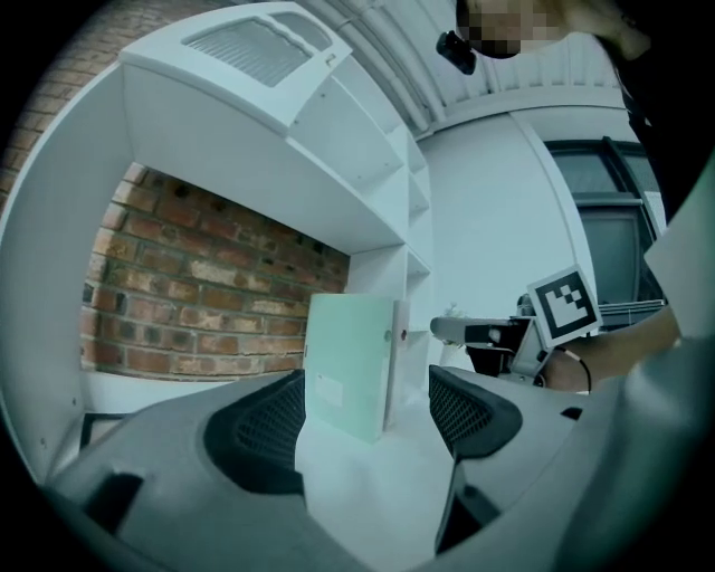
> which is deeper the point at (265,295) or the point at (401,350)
The point at (265,295)
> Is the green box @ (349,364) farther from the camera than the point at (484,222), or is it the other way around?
The point at (484,222)
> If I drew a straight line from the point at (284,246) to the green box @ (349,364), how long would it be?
0.404 m
